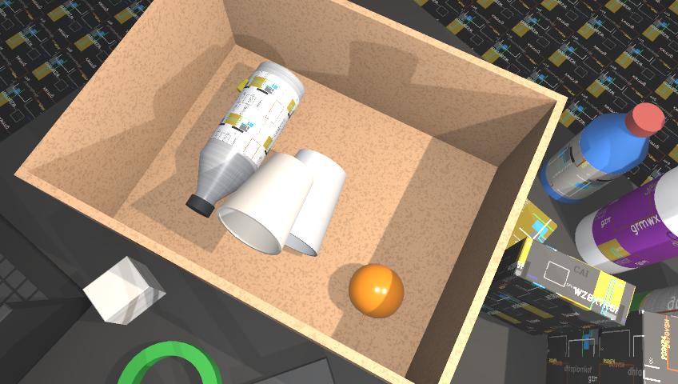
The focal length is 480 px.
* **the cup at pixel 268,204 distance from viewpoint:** 43 cm.
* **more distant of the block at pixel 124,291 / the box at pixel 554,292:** The block.
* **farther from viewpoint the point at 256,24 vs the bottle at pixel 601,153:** The point at 256,24.
